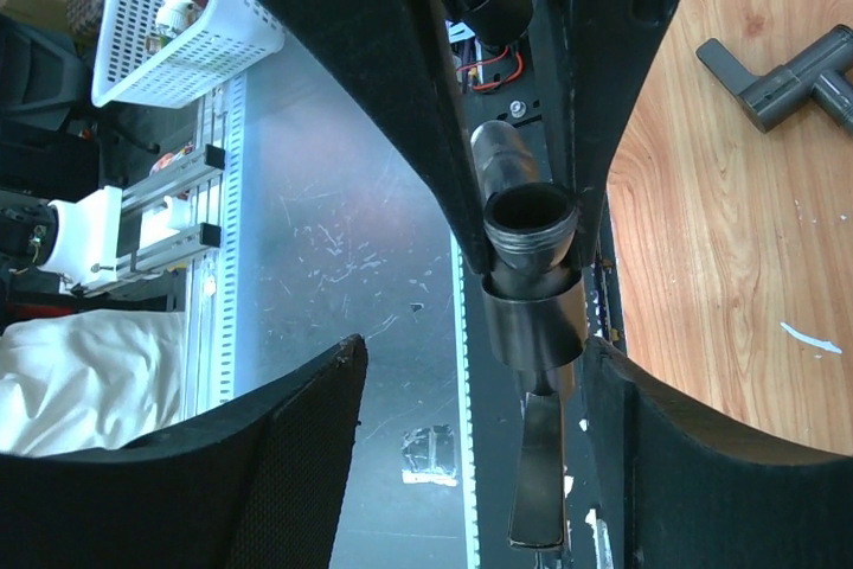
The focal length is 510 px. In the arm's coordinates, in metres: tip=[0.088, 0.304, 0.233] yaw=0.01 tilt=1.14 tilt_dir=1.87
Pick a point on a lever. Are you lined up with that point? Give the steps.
Lever: at (542, 474)
Spot straight below the gripper: (483, 349)
Gap right in the picture ≈ 0.023 m
Gap up in the picture ≈ -0.032 m
Picture right, in the arm's axes = (cos(yaw), sin(yaw)) = (cos(0.01), sin(0.01)) = (1.000, 0.010)
Picture up, in the arm's axes = (-sin(yaw), cos(yaw)) = (-0.010, 1.000)
Move = gap right × picture right + gap up × picture up = 0.023 × (1.000, 0.010) + (-0.032) × (-0.010, 1.000) = (0.023, -0.032) m
Target = tip + move = (0.088, 0.304) + (0.023, -0.032) = (0.111, 0.272) m
Length of the move = √(0.023² + (-0.032)²) = 0.039 m
Lined up (within 0.02 m)? 0.039 ≥ 0.02, so no
